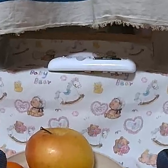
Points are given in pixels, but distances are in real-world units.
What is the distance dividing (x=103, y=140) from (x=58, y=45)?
23.4 cm

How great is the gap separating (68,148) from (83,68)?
128 millimetres

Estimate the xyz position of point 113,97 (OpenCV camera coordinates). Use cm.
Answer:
(4.9, 2.2, 29.5)

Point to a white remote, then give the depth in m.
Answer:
[91,65], 0.278 m

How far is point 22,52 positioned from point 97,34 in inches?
7.28

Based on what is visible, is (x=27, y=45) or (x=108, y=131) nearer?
(x=108, y=131)

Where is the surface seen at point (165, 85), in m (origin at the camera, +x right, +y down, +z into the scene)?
(0.144, 0.001, 0.295)

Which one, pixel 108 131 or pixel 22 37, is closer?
pixel 108 131

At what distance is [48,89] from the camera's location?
293 millimetres

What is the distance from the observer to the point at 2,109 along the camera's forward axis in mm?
303

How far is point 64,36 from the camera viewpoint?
421 mm

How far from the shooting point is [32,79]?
0.291 metres

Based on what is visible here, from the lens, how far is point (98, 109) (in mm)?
300

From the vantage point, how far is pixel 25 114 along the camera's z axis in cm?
30.3

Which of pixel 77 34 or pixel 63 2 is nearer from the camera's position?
pixel 63 2

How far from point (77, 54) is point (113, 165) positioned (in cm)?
24.5

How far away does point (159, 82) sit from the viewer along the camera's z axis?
0.293 metres

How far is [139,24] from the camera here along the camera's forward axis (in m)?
0.216

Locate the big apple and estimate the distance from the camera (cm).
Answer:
[59, 158], 19.3 cm
